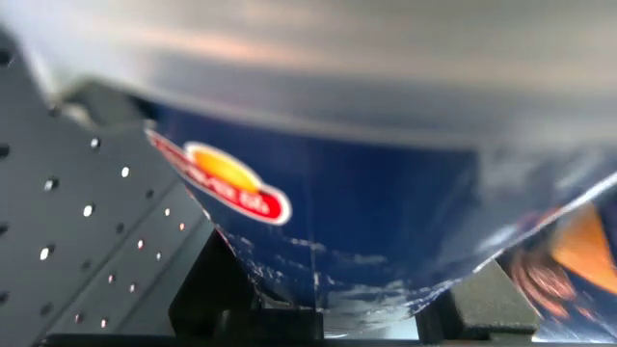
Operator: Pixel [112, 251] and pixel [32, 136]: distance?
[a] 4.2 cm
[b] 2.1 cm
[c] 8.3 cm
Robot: c
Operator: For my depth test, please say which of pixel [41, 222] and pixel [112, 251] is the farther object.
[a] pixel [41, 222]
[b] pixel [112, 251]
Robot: b
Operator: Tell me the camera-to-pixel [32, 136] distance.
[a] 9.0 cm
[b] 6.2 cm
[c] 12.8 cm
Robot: c
